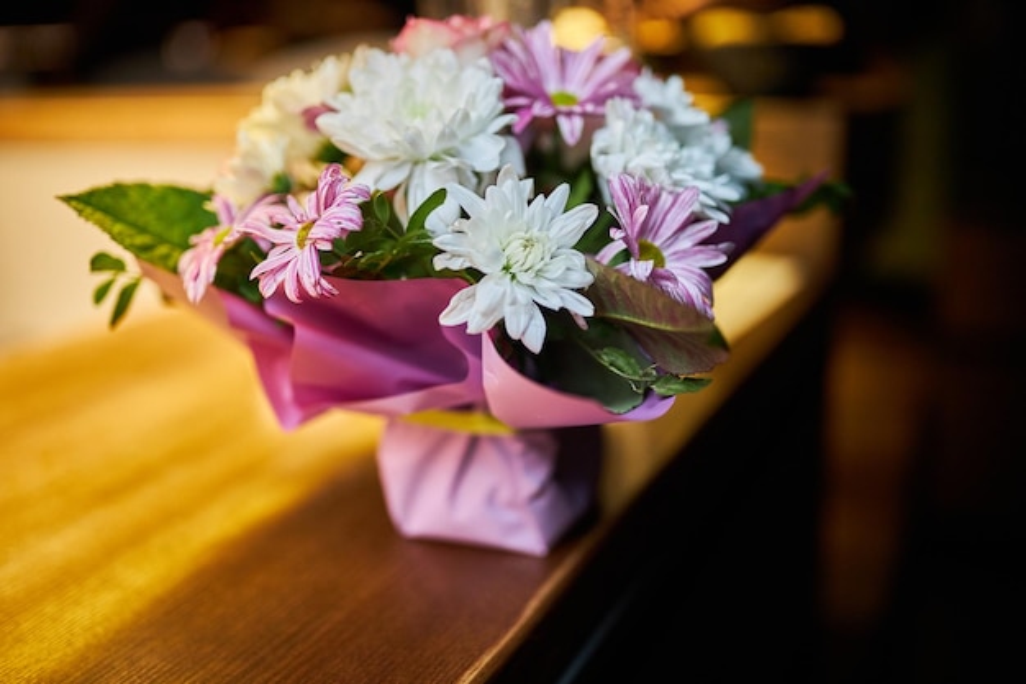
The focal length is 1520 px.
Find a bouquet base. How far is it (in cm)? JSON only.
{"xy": [489, 484], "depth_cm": 60.7}
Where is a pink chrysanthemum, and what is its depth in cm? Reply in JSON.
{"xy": [561, 79], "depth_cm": 59.5}
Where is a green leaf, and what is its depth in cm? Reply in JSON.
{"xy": [146, 218], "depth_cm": 60.3}
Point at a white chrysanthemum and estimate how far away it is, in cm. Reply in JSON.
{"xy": [418, 122], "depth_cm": 54.1}
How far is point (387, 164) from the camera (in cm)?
54.8
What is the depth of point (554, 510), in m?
0.608
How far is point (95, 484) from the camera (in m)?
0.698
